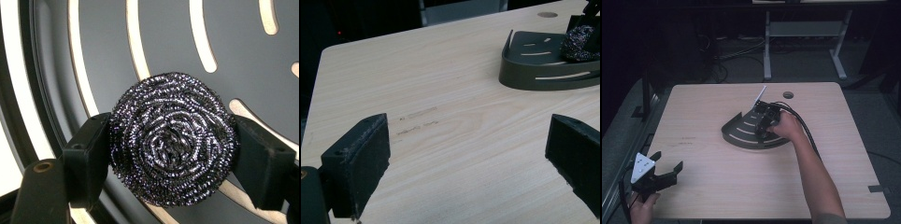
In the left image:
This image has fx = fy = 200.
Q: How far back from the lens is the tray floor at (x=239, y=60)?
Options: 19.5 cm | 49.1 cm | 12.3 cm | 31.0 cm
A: 12.3 cm
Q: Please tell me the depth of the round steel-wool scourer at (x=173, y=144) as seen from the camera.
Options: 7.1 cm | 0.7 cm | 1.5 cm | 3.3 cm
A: 7.1 cm
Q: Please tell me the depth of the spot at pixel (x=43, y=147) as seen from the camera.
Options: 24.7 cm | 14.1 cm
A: 14.1 cm
